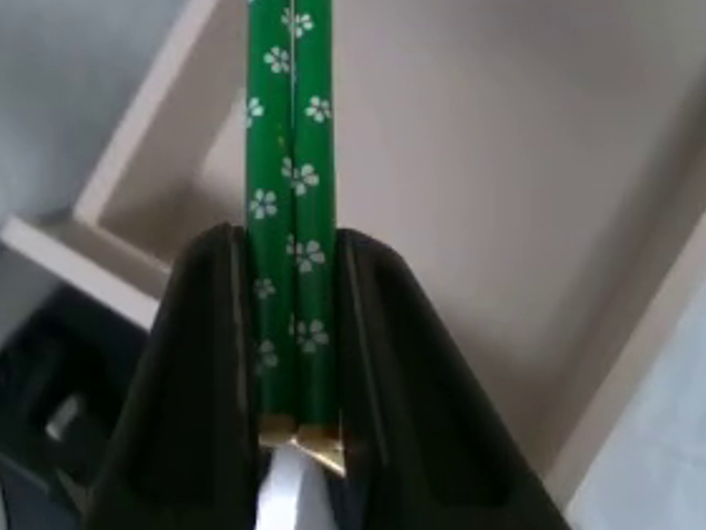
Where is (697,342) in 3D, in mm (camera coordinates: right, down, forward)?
(376, 87, 980)

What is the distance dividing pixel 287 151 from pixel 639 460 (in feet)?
3.023

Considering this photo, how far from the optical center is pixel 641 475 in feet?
3.167

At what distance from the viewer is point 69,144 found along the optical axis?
41.18 inches

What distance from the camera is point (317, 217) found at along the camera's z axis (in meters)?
0.134

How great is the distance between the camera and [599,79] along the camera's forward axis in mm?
642

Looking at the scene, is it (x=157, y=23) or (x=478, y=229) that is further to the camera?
(x=157, y=23)

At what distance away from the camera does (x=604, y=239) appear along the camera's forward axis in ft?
2.109

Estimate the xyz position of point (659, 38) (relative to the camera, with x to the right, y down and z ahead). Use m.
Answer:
(0.215, -0.161, 0.628)

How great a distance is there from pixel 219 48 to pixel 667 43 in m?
0.319

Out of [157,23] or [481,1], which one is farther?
[157,23]

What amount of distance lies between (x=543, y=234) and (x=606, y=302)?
0.068 metres

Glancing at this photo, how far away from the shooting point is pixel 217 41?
56.1 cm

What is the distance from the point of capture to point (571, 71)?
0.645 m

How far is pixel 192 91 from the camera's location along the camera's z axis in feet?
1.855

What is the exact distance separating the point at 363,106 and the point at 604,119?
7.04 inches

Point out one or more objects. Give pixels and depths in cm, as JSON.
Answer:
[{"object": "drawer", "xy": [483, 179], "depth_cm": 65.7}, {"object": "chopsticks", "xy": [285, 126], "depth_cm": 14.0}]
